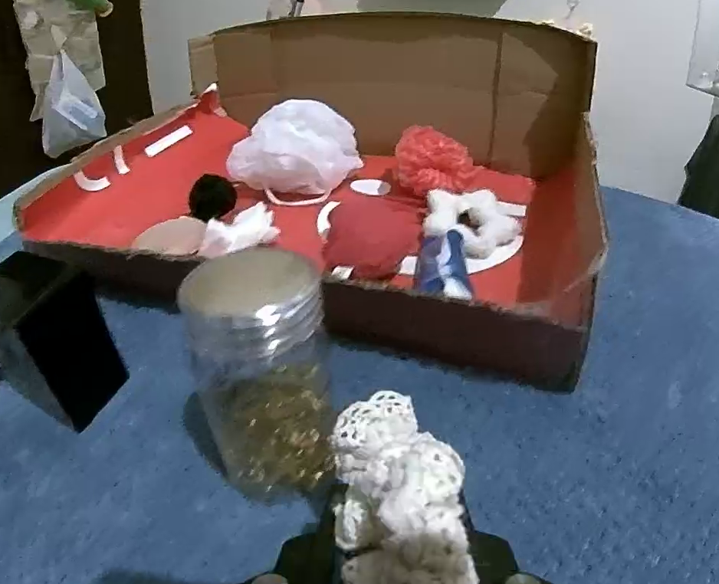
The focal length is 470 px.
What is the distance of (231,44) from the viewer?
420mm

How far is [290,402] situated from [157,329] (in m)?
0.135

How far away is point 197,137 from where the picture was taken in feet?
1.394

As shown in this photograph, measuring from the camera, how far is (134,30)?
4.579 feet

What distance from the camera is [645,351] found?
20.7 centimetres

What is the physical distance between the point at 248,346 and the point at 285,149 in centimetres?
23.6

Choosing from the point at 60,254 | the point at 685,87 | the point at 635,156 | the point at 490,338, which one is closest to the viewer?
the point at 490,338

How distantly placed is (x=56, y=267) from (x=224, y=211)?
0.168 m

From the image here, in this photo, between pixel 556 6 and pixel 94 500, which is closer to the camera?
pixel 94 500

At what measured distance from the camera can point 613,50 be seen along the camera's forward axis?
38.89 inches

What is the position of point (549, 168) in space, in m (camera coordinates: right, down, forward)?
(0.160, -0.112, 0.376)

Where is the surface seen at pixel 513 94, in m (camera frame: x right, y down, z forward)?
(0.123, -0.170, 0.355)

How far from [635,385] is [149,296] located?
10.44 inches

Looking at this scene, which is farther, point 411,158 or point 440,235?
point 411,158

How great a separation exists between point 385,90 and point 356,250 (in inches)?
8.91

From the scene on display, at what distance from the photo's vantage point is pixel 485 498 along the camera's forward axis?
14.7 cm

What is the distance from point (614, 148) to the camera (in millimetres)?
1130

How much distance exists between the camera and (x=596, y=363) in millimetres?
201

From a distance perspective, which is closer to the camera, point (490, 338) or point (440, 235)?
point (490, 338)

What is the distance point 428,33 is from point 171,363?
327 millimetres

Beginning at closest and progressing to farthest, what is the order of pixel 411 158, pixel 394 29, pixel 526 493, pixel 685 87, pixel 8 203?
1. pixel 526 493
2. pixel 411 158
3. pixel 394 29
4. pixel 8 203
5. pixel 685 87

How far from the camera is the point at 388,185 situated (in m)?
0.371

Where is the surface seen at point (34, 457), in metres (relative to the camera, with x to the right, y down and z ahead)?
(-0.150, 0.066, 0.167)
